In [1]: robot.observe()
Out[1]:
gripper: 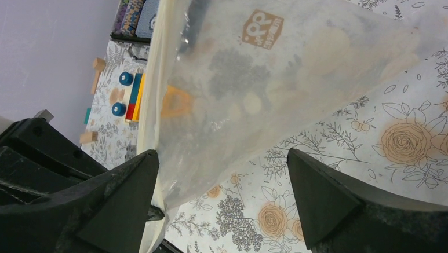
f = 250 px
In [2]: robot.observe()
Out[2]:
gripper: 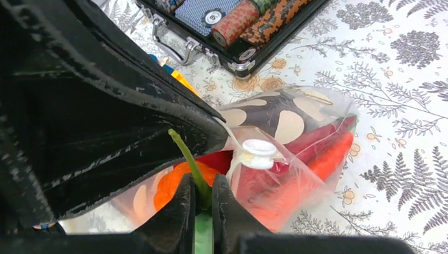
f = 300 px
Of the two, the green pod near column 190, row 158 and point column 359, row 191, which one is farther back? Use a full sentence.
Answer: In terms of distance to the camera, between the green pod near column 190, row 158 and point column 359, row 191 the larger belongs to point column 359, row 191.
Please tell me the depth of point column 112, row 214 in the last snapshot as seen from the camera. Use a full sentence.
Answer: Point column 112, row 214 in the last snapshot is at a depth of 39.7 centimeters.
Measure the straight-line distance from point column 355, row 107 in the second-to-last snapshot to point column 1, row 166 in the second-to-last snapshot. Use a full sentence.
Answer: Measured in 3D, the distance from point column 355, row 107 in the second-to-last snapshot to point column 1, row 166 in the second-to-last snapshot is 32.0 centimeters.
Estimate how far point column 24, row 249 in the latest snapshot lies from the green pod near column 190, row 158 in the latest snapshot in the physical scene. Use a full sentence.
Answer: The straight-line distance between the green pod near column 190, row 158 in the latest snapshot and point column 24, row 249 in the latest snapshot is 9.7 centimeters.
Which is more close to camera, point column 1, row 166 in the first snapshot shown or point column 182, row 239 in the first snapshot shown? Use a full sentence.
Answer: Between point column 1, row 166 in the first snapshot shown and point column 182, row 239 in the first snapshot shown, the one that comes first in depth is point column 1, row 166 in the first snapshot shown.
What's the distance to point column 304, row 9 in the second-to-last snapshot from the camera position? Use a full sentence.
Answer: In camera coordinates, point column 304, row 9 in the second-to-last snapshot has a depth of 32.9 centimeters.
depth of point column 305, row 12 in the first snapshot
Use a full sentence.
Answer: The distance from the camera to point column 305, row 12 in the first snapshot is 32.7 centimeters.
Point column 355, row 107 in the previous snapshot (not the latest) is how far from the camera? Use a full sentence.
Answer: Point column 355, row 107 in the previous snapshot (not the latest) lies at roughly 27.9 centimeters from the camera.
